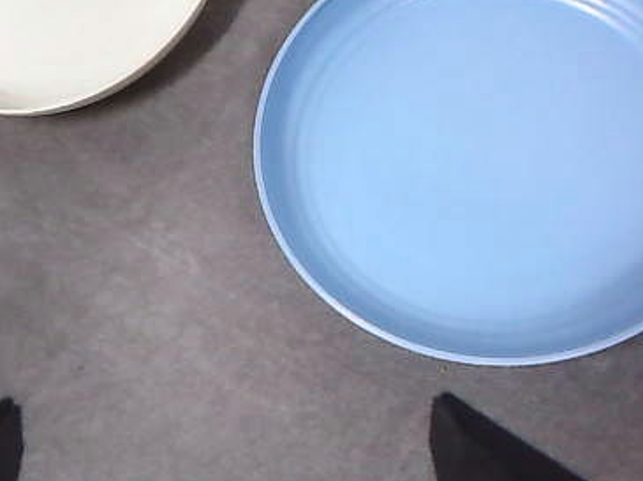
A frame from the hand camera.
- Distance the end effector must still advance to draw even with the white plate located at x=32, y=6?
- The white plate located at x=32, y=6: 35.1cm.
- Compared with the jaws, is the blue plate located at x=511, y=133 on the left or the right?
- Right!
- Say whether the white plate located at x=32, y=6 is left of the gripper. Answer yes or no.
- yes
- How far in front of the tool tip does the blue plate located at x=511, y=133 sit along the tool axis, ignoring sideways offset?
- Roughly 23.6cm.
